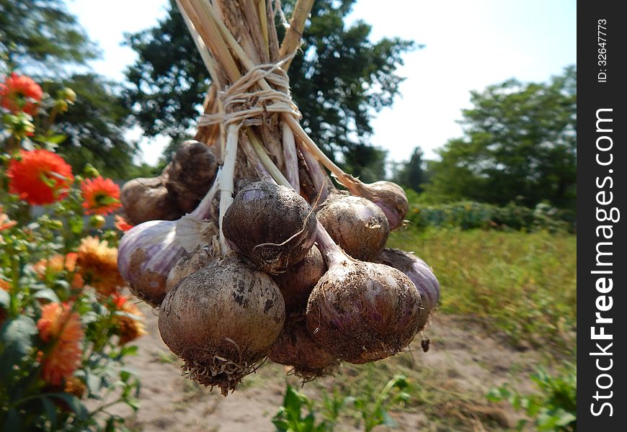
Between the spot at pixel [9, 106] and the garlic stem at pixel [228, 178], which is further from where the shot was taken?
The spot at pixel [9, 106] lies farther out.
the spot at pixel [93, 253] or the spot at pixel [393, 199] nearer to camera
Closer: the spot at pixel [393, 199]
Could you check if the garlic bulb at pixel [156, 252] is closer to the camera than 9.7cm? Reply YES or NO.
NO
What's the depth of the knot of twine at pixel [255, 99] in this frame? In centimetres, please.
That's 22.8cm.
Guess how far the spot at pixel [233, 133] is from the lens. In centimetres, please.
I'd say 22.4cm.
